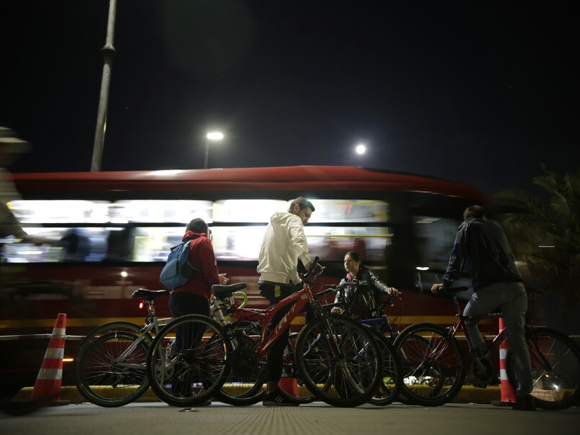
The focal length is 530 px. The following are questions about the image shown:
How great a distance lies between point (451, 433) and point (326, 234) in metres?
4.82

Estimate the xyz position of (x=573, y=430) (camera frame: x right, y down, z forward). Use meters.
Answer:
(1.89, 1.42, 3.55)

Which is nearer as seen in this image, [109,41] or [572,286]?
[109,41]

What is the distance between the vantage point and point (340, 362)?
15.4ft

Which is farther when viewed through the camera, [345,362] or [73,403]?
[73,403]

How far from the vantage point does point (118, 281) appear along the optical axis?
790 cm

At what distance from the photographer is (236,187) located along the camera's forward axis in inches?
332

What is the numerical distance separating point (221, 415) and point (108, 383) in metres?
1.68

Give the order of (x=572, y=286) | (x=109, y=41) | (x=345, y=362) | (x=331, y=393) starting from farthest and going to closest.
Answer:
(x=572, y=286)
(x=109, y=41)
(x=331, y=393)
(x=345, y=362)

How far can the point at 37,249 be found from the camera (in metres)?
7.88

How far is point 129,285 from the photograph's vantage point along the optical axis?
310 inches

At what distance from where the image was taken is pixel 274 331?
4.95 m

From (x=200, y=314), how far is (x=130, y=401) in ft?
3.50

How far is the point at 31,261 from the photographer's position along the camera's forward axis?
7923 mm

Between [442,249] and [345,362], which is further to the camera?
[442,249]

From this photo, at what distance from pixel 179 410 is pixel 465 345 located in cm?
408

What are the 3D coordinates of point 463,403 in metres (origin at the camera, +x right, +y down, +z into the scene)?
(2.13, 2.29, 6.58)

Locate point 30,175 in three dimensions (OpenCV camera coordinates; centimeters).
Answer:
(-422, -68, 865)

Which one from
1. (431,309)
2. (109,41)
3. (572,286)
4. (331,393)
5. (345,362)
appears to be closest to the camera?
(345,362)

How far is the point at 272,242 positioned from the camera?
5.41 m

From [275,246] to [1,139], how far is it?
9.21 feet

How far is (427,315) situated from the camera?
25.1 feet

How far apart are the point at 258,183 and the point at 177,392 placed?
13.8 feet
